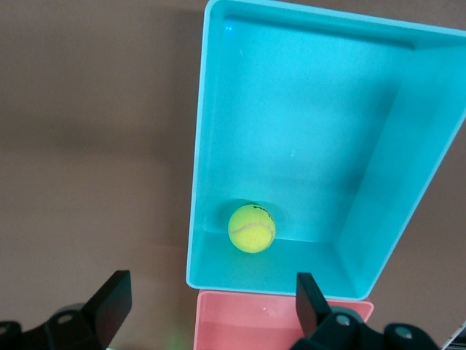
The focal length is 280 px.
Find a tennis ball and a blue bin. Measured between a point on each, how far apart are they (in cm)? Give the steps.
Tennis ball: pixel (251, 225), depth ≈ 36.4 cm
Blue bin: pixel (330, 114), depth ≈ 34.9 cm
Offset across the image ≈ 17.1 cm
Depth offset = 36.4 − 34.9 = 1.5 cm
Distance = √(offset across the image² + depth offset²) = √(17.1² + 1.5²) = 17.2 cm
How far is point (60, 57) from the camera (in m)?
0.32
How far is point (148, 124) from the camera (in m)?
0.35
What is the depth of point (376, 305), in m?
0.53
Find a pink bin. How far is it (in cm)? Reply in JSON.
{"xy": [234, 321], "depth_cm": 54.1}
